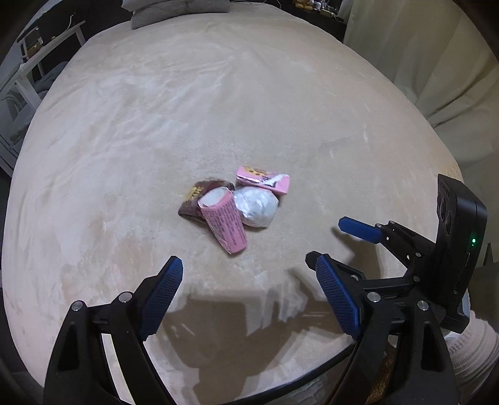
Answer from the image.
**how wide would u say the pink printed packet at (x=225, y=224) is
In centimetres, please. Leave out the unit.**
3.3

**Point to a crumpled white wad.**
(x=256, y=206)

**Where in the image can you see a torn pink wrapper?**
(x=263, y=180)

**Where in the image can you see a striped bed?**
no striped bed in this image

